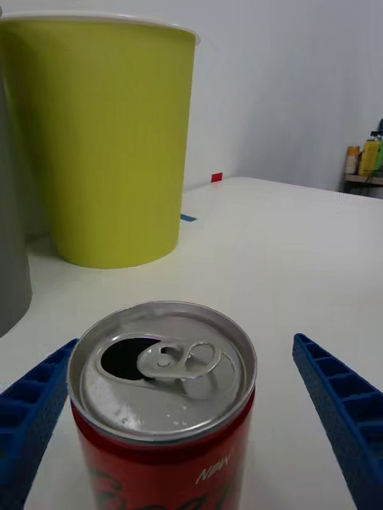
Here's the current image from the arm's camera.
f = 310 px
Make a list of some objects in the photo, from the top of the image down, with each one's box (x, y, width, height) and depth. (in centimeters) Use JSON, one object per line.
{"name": "yellow-green bin", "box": [0, 14, 197, 255], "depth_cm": 26.5}
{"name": "yellow bottle", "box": [358, 140, 22, 36], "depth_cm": 143.3}
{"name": "red tape", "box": [211, 172, 12, 10], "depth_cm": 72.3}
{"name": "blue tape", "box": [180, 214, 17, 8], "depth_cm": 49.9}
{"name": "red soda can", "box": [68, 301, 189, 209], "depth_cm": 7.8}

